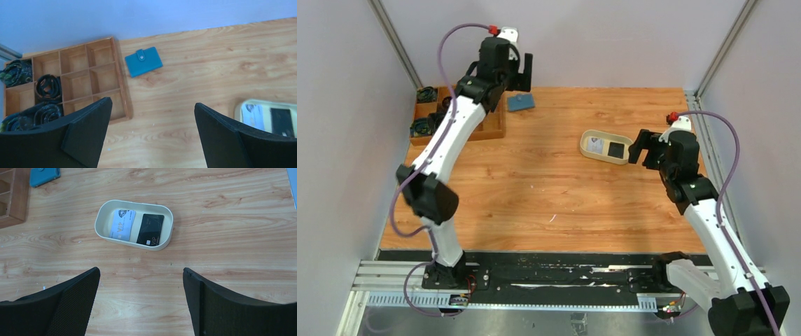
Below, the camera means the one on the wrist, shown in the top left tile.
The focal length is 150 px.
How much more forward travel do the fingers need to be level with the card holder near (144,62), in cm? 28.0 cm more.
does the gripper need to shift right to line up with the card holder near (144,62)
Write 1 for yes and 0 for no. 0
